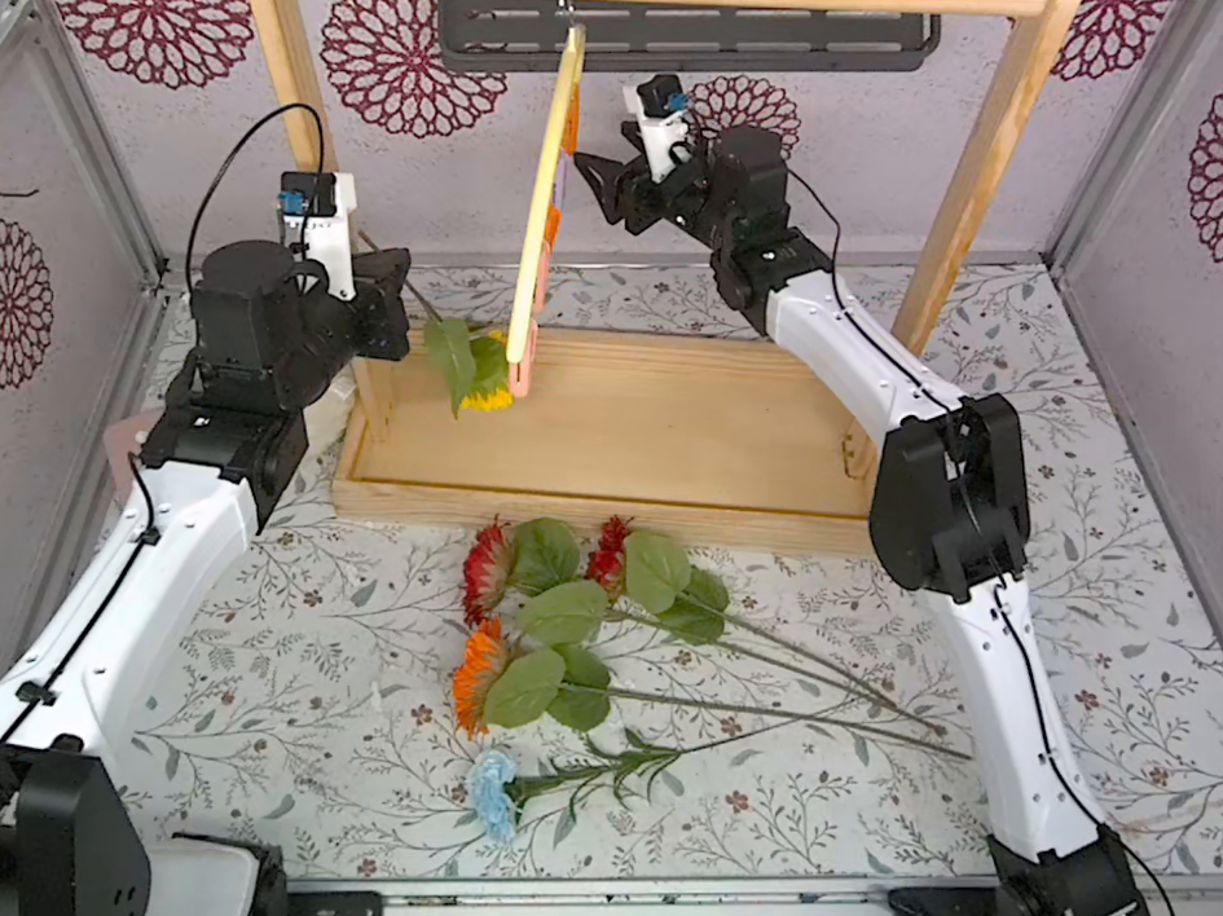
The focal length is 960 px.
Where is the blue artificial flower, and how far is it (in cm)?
(495, 789), 78.7 cm
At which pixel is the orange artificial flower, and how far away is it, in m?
(497, 683), 0.819 m
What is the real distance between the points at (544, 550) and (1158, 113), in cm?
83.7
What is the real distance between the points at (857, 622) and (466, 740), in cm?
38.7
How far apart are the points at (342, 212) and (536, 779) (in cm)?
50.4
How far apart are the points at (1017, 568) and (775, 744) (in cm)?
30.2
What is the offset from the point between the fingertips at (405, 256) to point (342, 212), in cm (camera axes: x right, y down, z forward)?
-2.8, -2.1, -10.6
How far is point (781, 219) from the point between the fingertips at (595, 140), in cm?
22.8
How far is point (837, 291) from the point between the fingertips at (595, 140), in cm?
31.5
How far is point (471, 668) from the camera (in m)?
0.825
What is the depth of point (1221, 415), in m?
1.002
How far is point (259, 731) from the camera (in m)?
0.865
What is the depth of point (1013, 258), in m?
1.267
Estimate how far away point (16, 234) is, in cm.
99.4
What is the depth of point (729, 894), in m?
0.788
